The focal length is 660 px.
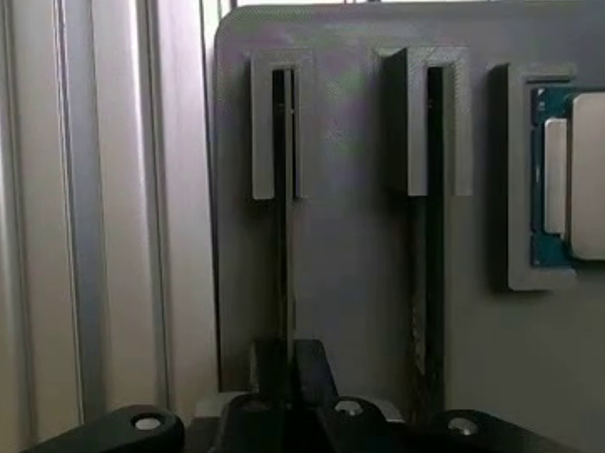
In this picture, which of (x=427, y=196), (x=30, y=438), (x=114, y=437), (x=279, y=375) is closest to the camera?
(x=114, y=437)

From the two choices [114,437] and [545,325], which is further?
[545,325]

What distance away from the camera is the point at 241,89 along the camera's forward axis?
174 millimetres

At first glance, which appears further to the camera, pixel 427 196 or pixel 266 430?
pixel 427 196

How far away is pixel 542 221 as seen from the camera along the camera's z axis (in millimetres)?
172

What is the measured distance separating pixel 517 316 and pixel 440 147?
5.8cm

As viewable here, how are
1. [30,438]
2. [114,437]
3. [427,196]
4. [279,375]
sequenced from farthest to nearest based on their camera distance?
[30,438] > [427,196] > [279,375] > [114,437]

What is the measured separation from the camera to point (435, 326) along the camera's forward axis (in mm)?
165

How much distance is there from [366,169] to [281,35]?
0.042 metres

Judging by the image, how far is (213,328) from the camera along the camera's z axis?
7.29 inches

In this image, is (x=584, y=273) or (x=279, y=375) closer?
(x=279, y=375)

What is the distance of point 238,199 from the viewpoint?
17.9 centimetres

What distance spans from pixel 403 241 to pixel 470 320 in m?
0.028

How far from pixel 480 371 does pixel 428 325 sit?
0.093 feet

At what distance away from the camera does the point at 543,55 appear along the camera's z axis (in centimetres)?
17.8

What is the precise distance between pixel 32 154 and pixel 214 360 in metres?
0.077

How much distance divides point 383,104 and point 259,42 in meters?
0.037

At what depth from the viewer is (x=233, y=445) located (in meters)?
0.097

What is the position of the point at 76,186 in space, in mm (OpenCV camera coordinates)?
(-64, -11, 180)

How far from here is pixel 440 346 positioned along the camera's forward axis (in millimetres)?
163

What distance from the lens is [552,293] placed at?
0.610 ft

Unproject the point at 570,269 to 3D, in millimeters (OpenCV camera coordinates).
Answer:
(67, 11, 175)

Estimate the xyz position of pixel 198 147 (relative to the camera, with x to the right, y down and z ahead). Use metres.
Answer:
(-0.029, -0.022, 0.180)
